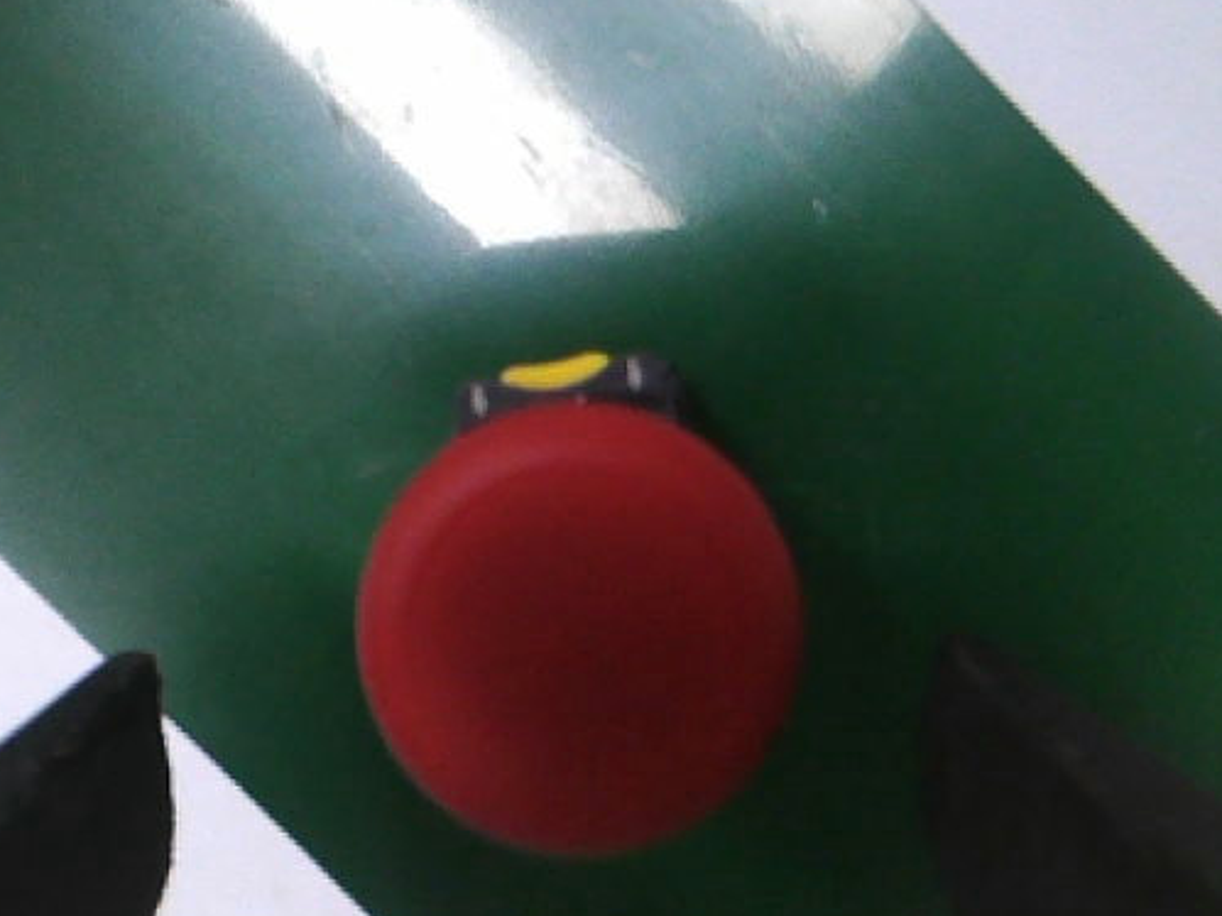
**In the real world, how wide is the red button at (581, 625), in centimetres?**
About 4.3 centimetres.

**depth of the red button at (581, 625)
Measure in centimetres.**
Somewhere near 11.1 centimetres.

